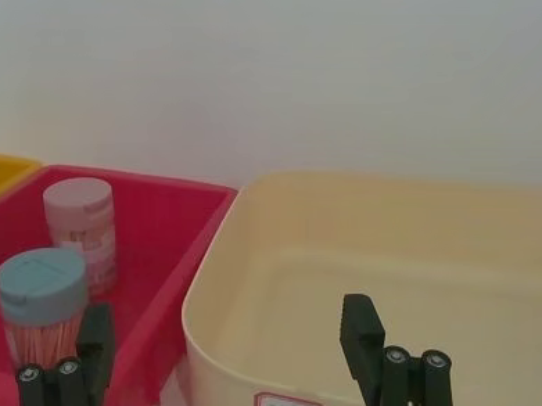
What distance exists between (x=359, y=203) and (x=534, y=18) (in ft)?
0.62

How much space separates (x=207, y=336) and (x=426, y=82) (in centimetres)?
27.2

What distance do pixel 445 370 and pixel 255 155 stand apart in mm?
379

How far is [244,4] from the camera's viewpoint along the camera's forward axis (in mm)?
454

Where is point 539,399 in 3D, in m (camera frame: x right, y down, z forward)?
(0.166, 0.123, 0.361)

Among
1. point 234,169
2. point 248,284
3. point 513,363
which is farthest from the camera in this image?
point 234,169

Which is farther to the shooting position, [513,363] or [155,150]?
[155,150]

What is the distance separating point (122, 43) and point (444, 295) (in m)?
0.35

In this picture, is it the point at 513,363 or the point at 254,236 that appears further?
the point at 254,236

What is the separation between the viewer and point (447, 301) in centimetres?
43.8

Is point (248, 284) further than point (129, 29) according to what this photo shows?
No

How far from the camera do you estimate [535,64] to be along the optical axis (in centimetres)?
44.1

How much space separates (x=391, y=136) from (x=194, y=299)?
10.20 inches

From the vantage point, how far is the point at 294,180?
1.494ft

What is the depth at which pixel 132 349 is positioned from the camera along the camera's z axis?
25.8cm

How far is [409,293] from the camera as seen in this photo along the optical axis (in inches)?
17.45

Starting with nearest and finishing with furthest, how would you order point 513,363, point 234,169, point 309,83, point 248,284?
point 513,363 → point 248,284 → point 309,83 → point 234,169

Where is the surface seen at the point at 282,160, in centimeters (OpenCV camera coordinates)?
(0.9, -4.0, 50.9)

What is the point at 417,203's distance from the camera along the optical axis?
1.490ft

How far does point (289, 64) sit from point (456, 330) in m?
0.25

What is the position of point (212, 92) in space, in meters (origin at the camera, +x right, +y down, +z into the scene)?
(-0.054, -0.101, 0.495)

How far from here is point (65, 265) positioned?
0.971 feet

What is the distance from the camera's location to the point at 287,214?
18.21 inches
